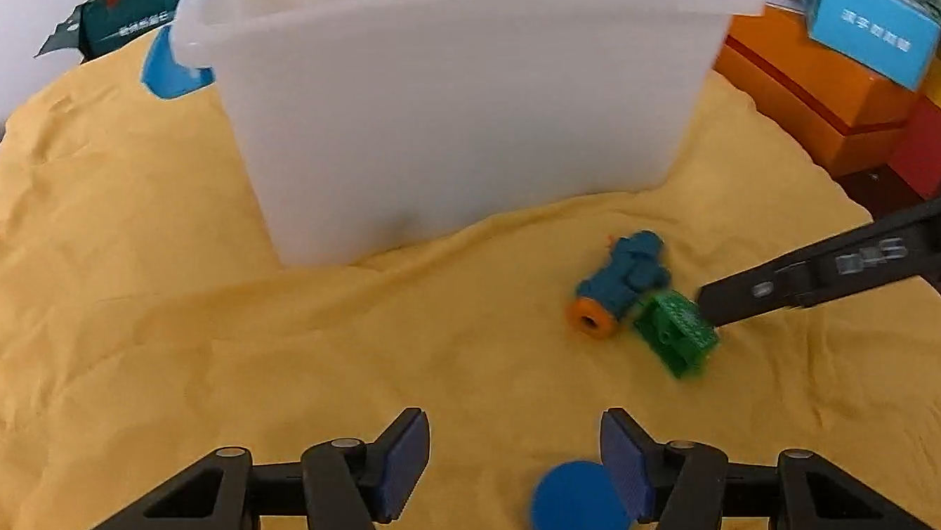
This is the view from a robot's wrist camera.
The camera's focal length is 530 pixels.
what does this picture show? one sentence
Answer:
A wrist or gripper camera view of a white plastic bin and a few small colorful objects on a yellow cloth, with black gripper parts at the edges.
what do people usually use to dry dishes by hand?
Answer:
a dish towel
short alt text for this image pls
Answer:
Black gripper jaws over a yellow cloth with small colorful pieces and a white bin.
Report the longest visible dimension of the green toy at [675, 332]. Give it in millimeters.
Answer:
41 mm
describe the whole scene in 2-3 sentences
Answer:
A translucent white bin sits on a wrinkled yellow cloth, with a teal and orange toy-like piece, a green block and a blue disc in front of it. Black gripper jaws come in from the bottom, and another dark arm-like part reaches in from the right next to the green block. Orange, red and light blue boxes are stacked at the upper right.
